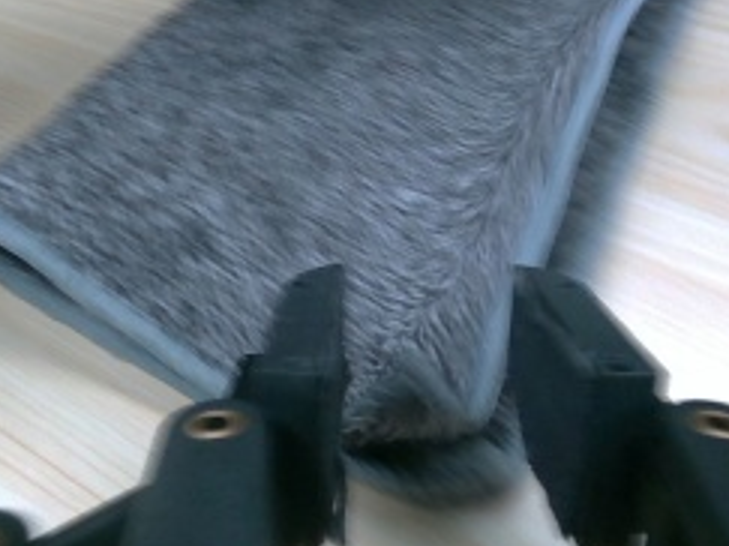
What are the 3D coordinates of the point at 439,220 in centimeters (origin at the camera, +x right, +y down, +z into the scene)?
(1.8, -1.3, 15.7)

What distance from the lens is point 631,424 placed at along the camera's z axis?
7.2 centimetres

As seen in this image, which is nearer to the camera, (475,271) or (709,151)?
(475,271)

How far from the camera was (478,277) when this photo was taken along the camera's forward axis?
0.14m

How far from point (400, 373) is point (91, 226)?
0.08 m

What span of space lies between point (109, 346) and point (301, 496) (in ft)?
0.30

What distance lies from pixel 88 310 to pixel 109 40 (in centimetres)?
12.1

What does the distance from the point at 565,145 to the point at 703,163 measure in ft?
0.14

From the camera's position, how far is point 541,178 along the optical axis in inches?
6.33

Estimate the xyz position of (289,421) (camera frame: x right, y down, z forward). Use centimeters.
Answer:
(-0.8, 1.7, 7.2)

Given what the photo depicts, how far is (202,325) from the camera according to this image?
12.8 centimetres

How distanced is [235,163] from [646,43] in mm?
138

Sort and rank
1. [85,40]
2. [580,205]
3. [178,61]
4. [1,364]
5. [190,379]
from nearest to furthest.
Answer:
1. [190,379]
2. [1,364]
3. [580,205]
4. [178,61]
5. [85,40]

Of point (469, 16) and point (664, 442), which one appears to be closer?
point (664, 442)

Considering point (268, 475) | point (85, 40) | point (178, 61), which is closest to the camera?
point (268, 475)

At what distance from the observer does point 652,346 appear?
0.14 metres

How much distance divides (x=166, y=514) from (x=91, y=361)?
0.10 metres

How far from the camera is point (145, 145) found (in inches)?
6.58

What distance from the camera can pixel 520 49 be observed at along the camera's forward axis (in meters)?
0.20

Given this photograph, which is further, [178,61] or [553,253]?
[178,61]

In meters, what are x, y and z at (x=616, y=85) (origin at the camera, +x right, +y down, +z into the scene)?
(0.076, -0.057, 0.196)

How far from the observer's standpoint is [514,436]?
4.47 inches

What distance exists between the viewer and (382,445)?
113 mm
